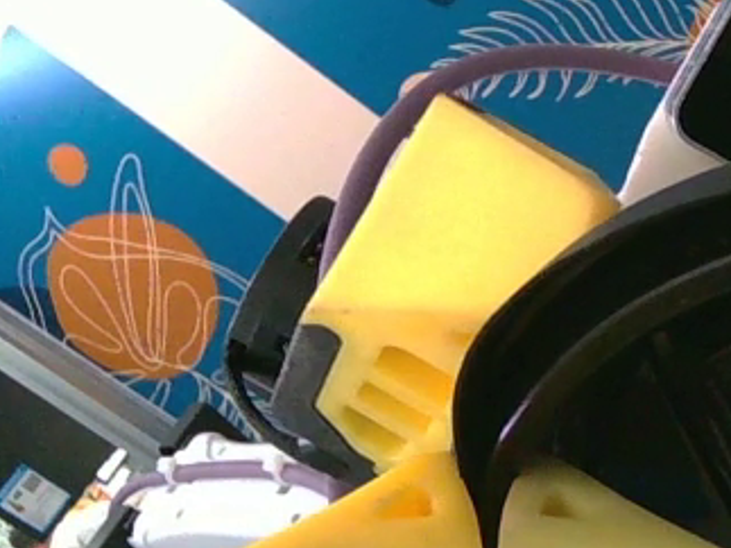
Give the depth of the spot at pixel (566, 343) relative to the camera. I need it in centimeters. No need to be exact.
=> 8
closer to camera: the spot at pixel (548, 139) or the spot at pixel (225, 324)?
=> spot at pixel (548, 139)
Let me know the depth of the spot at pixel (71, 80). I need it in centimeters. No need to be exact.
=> 75
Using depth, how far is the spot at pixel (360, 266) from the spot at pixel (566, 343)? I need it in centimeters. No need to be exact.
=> 3
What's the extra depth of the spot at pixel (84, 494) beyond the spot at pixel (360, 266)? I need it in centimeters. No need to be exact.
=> 91
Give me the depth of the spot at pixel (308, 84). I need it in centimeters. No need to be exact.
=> 71
